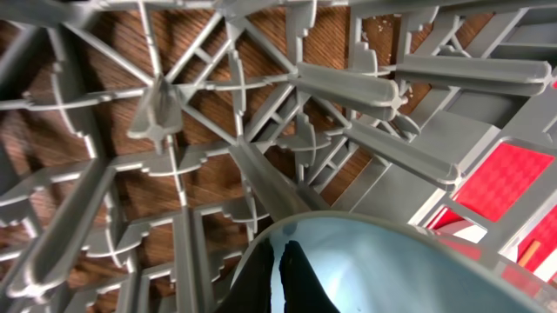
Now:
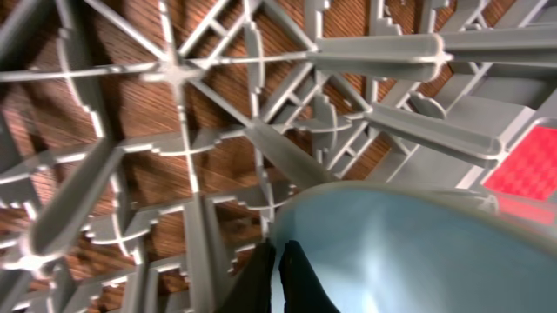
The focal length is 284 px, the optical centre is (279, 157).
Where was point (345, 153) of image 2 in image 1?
[327, 166]
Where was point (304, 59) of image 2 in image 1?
[285, 81]
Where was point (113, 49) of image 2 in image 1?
[102, 75]
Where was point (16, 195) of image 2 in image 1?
[15, 214]
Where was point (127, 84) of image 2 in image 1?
[116, 108]
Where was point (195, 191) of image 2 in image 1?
[183, 205]
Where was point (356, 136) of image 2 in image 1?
[336, 151]
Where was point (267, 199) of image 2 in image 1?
[251, 212]
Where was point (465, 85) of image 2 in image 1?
[441, 101]
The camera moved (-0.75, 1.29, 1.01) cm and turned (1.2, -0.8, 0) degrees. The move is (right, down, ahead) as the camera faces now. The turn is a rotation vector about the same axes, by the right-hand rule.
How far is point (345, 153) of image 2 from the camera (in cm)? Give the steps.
Same point in image 1: (327, 166)
Lens distortion: small
With the camera's turn undone = (327, 166) rotated by (-1.2, 0.8, 0) degrees = (331, 172)
Shift in y = 172 - 153 = 19 px
Pixels from centre = 172 - 157 = 15 px
Depth = (focal length * move down - pixels from centre * move ahead) / shift = (284 * 1.29 - 15 * 1.01) / 19 = (366.36 - 15.15) / 19 = 351.21 / 19 = 18.5 cm
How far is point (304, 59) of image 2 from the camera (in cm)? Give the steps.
Same point in image 1: (285, 81)
Lens distortion: small
With the camera's turn undone = (285, 81) rotated by (-1.2, 0.8, 0) degrees = (289, 87)
Shift in y = 87 - 59 = 28 px
Pixels from centre = 87 - 157 = -70 px
Depth = (focal length * move down - pixels from centre * move ahead) / shift = (284 * 1.29 - (-70) * 1.01) / 28 = (366.36 - (-70.7)) / 28 = 437.06 / 28 = 15.6 cm
